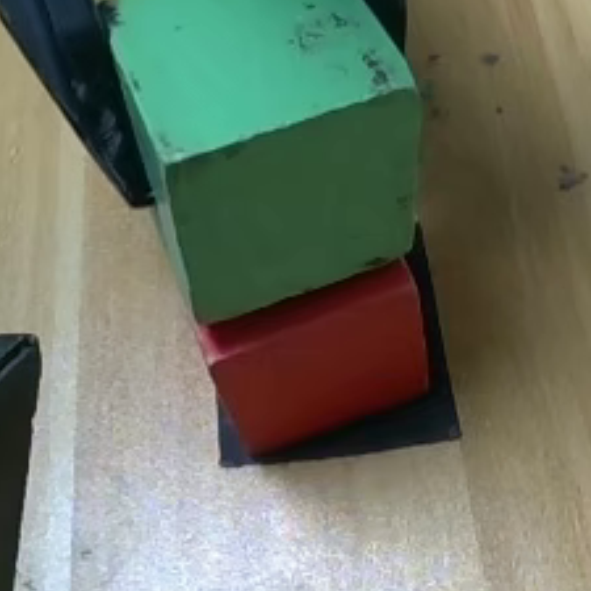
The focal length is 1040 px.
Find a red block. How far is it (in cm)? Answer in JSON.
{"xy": [311, 358], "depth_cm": 18.9}
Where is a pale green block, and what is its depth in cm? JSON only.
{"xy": [266, 148], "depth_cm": 15.3}
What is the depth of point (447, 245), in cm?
23.1
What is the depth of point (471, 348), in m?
0.215
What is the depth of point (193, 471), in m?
0.212
